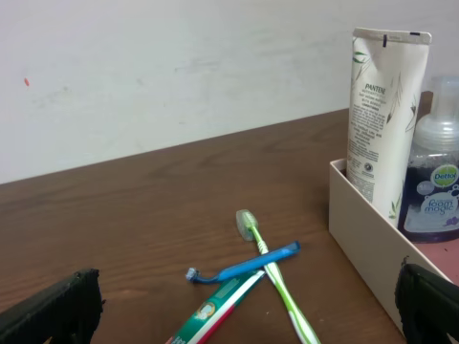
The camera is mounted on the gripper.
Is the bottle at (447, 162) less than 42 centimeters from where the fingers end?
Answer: Yes.
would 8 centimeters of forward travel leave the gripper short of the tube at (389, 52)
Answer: Yes.
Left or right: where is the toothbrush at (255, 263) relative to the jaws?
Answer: Right.
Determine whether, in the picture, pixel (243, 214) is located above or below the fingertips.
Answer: Above.
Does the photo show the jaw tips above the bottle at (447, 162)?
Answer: No.
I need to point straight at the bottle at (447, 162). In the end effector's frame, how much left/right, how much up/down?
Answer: 18.2 centimeters to the right, 4.1 centimeters down.
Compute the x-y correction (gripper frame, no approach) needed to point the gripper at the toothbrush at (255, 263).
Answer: 1.3 centimeters to the right, 14.7 centimeters down.
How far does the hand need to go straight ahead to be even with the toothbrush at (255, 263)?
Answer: 17.0 centimeters.
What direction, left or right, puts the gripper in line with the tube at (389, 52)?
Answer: Right.
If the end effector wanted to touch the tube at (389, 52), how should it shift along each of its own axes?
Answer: 10.7 centimeters to the right, 5.2 centimeters up, 16.9 centimeters forward.
